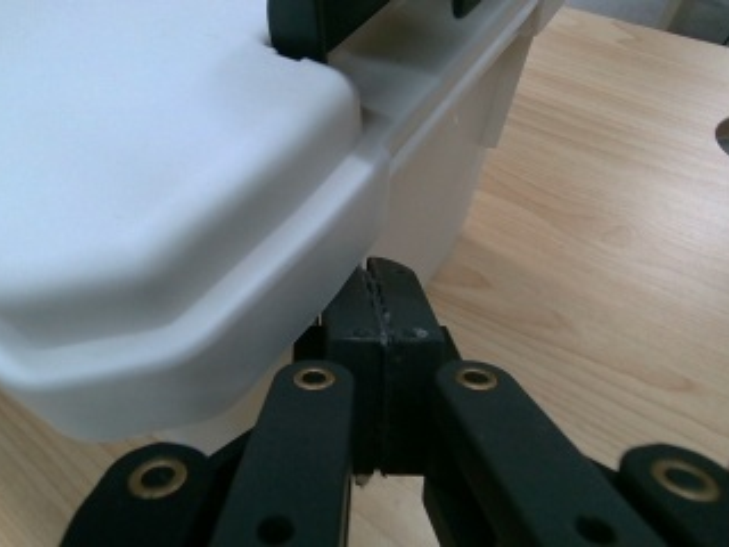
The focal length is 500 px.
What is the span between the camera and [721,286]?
222mm

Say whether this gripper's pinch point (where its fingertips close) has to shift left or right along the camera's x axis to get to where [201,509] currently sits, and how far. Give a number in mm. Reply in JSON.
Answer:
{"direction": "left", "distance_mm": 18}

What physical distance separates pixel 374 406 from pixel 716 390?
17.3 centimetres

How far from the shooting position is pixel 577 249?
23.3 cm

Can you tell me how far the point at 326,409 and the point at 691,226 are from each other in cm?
23.8

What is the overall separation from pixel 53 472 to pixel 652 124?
0.333 meters

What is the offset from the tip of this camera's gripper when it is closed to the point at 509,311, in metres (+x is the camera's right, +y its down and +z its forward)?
(0.061, 0.009, 0.101)

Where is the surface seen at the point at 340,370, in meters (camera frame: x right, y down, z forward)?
(-0.004, 0.014, 0.074)

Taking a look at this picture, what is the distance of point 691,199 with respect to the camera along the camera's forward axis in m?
0.251

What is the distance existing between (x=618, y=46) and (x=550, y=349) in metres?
0.233

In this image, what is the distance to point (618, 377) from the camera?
197 millimetres

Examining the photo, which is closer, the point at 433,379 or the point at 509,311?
the point at 433,379

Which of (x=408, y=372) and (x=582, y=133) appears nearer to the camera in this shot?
(x=408, y=372)

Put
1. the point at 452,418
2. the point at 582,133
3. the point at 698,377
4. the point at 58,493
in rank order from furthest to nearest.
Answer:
the point at 582,133 → the point at 698,377 → the point at 58,493 → the point at 452,418

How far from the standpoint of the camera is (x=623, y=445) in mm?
182

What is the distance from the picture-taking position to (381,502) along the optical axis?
0.556 feet

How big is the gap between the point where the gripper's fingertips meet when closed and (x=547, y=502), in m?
0.066

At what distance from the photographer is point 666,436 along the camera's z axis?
7.24 inches

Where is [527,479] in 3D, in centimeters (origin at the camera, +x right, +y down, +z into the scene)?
(1.7, 2.2, 5.5)

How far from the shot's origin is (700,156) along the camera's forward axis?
26.9 centimetres

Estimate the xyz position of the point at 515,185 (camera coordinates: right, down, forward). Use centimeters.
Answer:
(7.6, -4.4, 25.7)

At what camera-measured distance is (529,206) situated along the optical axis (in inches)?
9.79

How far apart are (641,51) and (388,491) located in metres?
0.313

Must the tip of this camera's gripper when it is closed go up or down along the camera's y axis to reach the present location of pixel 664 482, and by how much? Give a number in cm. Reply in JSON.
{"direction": "down", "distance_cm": 1.7}

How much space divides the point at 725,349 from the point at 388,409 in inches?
7.28

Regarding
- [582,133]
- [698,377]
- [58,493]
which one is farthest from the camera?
[582,133]

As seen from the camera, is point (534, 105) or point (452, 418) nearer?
point (452, 418)
